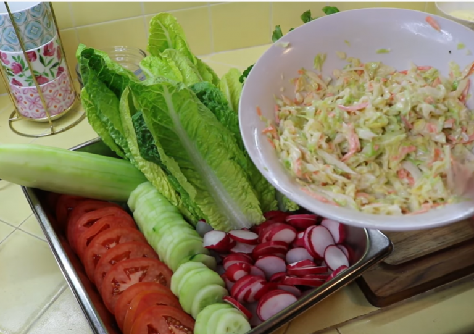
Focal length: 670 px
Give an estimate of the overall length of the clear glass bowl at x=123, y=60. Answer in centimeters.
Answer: 10.1 centimeters
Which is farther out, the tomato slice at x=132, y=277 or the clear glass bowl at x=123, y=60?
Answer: the clear glass bowl
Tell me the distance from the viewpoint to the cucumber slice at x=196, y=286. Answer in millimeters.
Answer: 630 millimeters
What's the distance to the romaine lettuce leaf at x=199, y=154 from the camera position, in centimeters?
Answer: 68.6 centimeters
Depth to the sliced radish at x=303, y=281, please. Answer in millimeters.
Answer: 639 millimeters
